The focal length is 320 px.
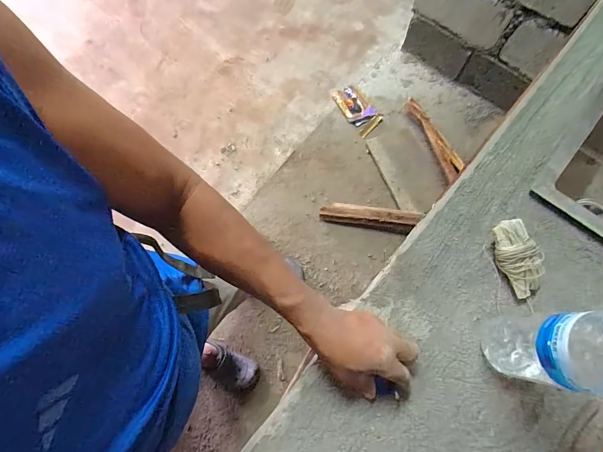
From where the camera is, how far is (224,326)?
4.061ft

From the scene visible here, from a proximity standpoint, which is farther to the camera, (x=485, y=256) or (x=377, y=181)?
(x=377, y=181)

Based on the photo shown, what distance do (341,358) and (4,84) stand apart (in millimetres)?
367

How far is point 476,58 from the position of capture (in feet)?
4.716

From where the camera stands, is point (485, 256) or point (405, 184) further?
point (405, 184)

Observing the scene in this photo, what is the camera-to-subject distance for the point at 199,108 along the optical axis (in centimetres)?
160.0

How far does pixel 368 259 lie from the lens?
52.23 inches

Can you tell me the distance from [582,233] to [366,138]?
1.098m

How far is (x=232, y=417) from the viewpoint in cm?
115.5

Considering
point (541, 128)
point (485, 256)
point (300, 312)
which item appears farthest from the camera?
point (541, 128)

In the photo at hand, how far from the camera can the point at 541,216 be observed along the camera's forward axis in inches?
19.31

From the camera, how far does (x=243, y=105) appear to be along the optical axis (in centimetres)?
149.1

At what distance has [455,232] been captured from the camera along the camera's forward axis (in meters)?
0.486

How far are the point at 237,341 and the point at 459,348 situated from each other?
0.956m

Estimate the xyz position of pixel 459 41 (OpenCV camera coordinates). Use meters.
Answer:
(0.703, -0.820, 1.424)

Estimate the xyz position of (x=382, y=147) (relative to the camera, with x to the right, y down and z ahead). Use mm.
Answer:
(354, -342, 1392)

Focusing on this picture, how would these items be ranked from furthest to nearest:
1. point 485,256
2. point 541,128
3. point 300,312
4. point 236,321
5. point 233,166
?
point 233,166 → point 236,321 → point 541,128 → point 485,256 → point 300,312

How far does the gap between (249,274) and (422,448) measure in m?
0.312

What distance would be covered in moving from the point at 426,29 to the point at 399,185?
75.8 cm

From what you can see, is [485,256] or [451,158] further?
[451,158]

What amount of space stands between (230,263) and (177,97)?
61.69 inches

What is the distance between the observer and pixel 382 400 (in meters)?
0.420

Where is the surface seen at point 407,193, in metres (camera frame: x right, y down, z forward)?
(0.450, -0.139, 1.361)
